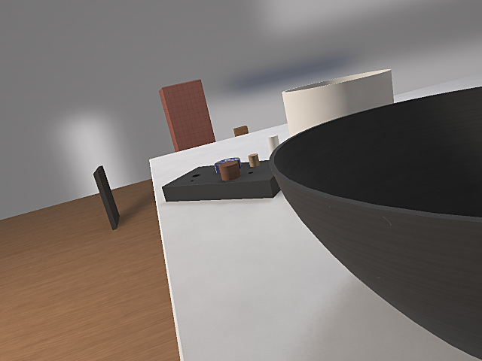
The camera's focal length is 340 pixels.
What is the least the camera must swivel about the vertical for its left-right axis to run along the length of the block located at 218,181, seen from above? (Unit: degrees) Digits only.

27

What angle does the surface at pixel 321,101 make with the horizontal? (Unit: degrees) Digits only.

90

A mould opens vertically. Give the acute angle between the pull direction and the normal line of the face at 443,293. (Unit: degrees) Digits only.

61

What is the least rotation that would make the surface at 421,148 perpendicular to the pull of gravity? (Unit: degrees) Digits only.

60

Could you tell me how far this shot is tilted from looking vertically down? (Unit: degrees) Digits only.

75

